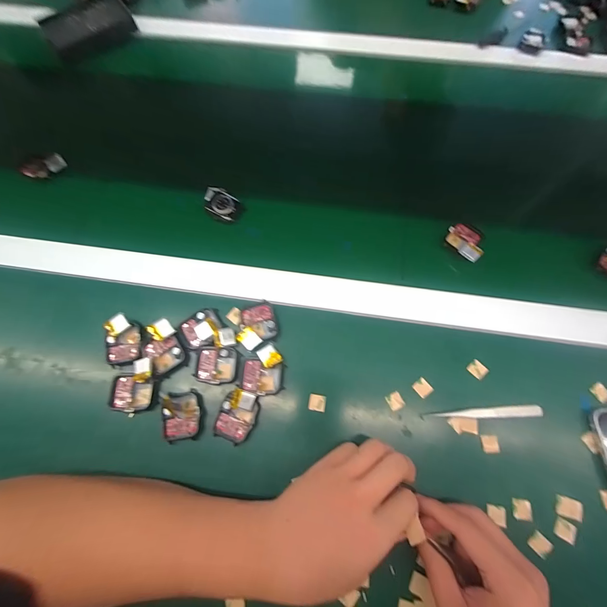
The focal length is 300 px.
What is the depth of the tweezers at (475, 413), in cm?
30.5
